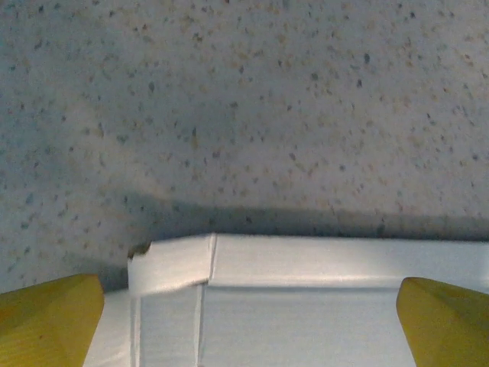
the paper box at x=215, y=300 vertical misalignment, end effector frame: 44 millimeters down.
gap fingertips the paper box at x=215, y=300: 59 millimeters.
